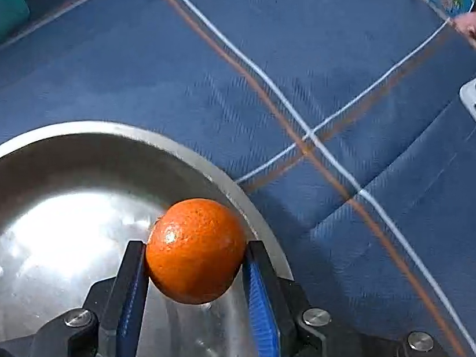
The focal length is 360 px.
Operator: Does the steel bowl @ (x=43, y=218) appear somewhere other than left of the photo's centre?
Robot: no
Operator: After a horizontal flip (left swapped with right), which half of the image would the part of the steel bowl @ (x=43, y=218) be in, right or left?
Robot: right
